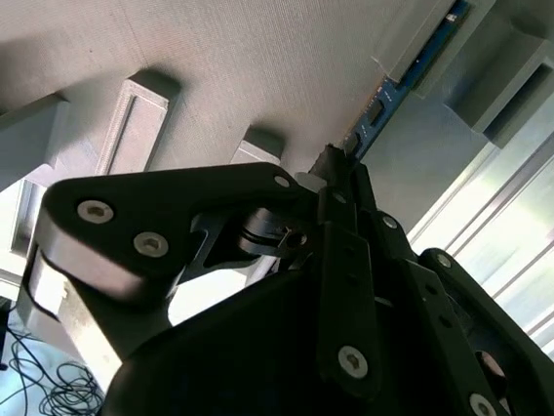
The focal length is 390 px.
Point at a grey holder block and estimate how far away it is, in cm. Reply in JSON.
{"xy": [530, 66], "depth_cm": 12.4}
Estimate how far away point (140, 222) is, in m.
0.080
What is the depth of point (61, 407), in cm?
150.5
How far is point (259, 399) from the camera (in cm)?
6.0
